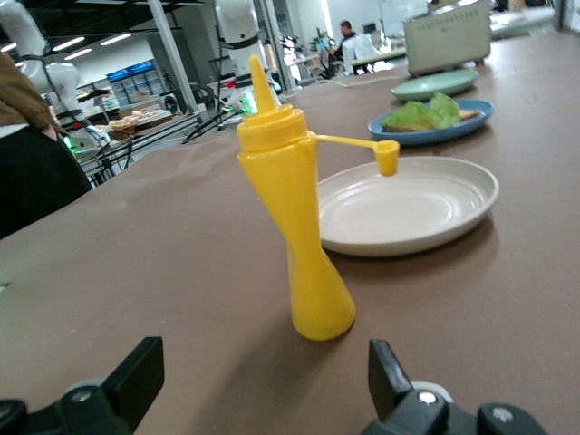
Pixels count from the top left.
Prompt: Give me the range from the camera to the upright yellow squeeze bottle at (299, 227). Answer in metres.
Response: 0.198 m

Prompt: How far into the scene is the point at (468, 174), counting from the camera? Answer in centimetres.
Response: 37.1 cm

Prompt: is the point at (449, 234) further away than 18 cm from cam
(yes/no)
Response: yes

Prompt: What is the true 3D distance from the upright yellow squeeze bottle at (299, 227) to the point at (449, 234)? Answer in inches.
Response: 5.5 in

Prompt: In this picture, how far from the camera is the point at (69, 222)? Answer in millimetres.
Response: 650 mm

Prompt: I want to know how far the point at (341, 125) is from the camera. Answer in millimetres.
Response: 795 mm

